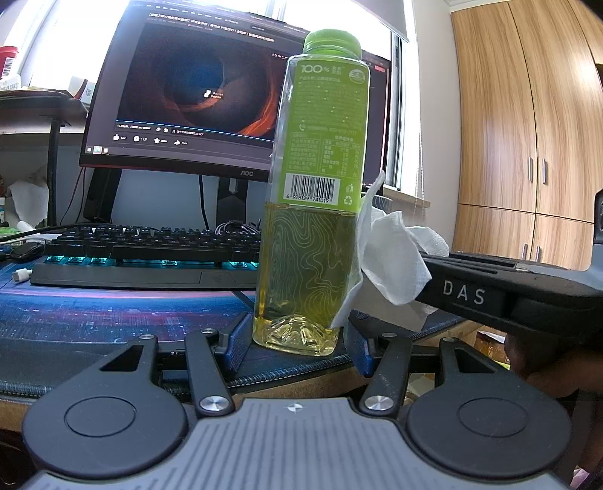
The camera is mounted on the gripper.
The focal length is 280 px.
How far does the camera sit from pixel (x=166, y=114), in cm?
38.3
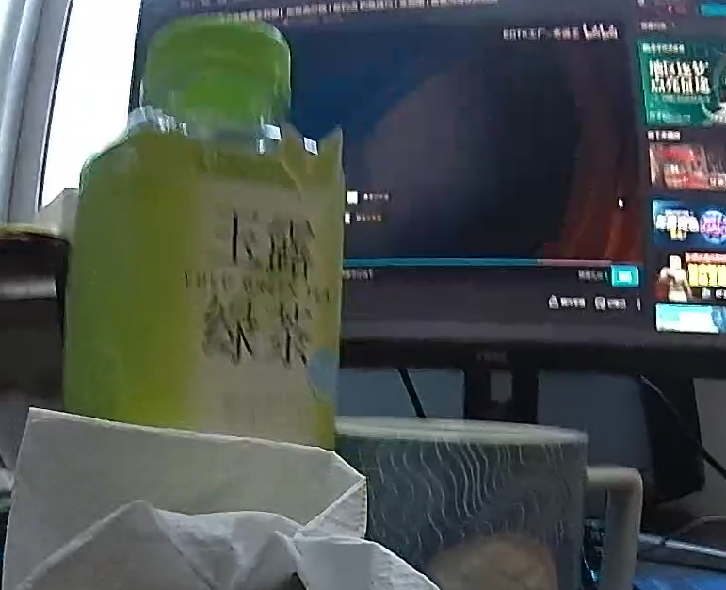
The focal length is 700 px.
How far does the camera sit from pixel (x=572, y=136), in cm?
48.3
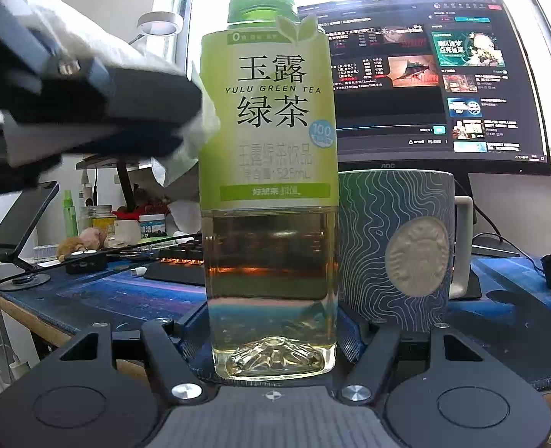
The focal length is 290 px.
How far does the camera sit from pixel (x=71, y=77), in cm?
4.9
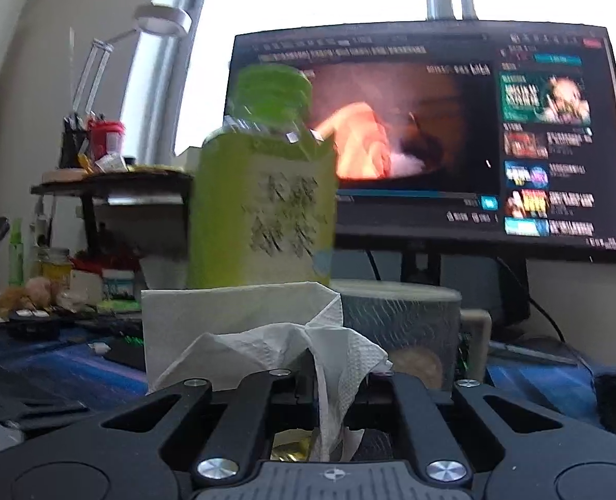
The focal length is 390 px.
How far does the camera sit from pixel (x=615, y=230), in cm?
36.6
